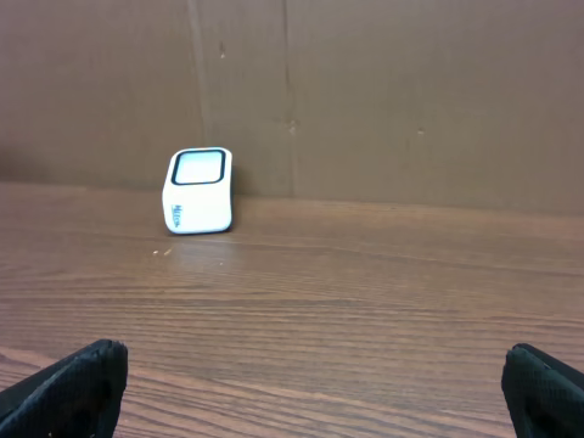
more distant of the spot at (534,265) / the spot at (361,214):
The spot at (361,214).
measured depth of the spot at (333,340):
35.7 centimetres.
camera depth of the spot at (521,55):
48.4 centimetres.
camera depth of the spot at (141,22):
60.0 centimetres.
